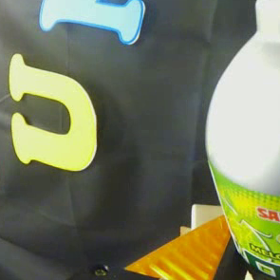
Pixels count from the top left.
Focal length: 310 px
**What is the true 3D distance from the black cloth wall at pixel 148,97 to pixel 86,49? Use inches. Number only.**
7.9

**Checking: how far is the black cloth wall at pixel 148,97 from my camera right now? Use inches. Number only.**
28.2

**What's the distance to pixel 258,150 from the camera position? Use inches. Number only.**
2.8

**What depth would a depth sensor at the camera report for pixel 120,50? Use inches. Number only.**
27.6

